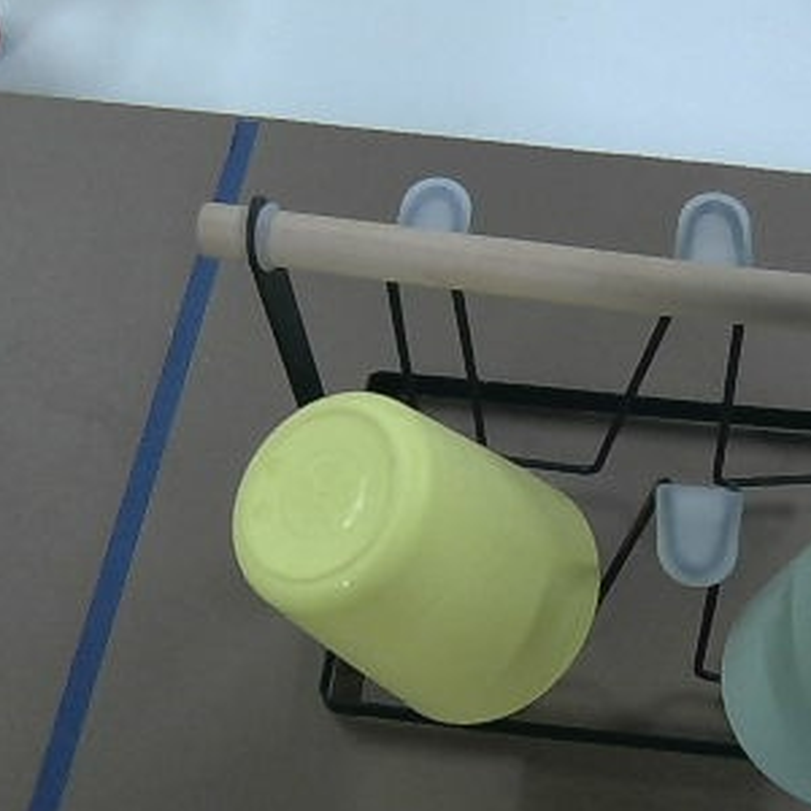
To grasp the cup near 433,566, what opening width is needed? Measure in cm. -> It's about 6.3 cm across.
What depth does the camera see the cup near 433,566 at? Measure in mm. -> 298 mm from the camera.
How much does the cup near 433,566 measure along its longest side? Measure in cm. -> Approximately 10.3 cm.
